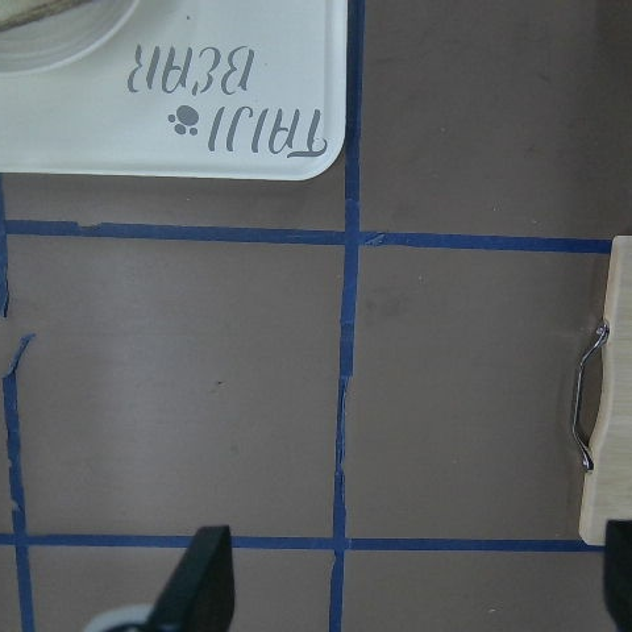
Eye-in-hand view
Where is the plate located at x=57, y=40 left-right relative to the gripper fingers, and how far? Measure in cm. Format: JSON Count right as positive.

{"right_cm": -21.8}

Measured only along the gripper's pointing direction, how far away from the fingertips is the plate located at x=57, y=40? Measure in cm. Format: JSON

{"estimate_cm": 26.1}

